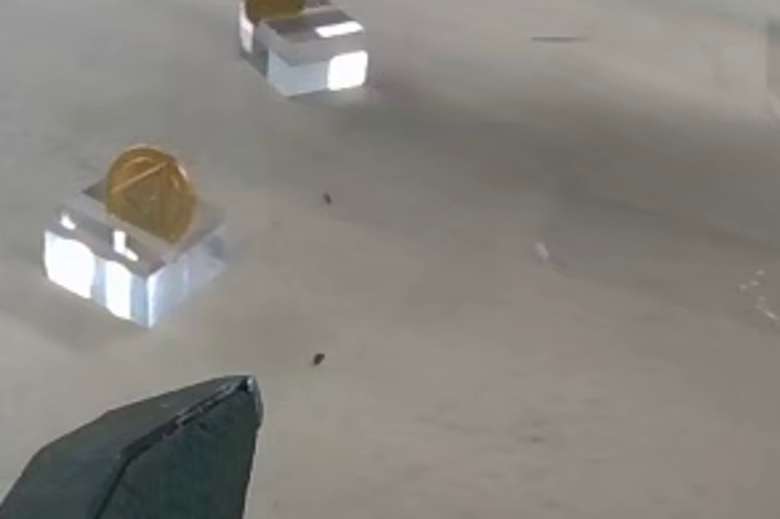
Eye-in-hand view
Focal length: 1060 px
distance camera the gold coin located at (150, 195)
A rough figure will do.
It's roughly 24 centimeters from the lens.

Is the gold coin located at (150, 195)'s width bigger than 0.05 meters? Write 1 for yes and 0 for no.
0

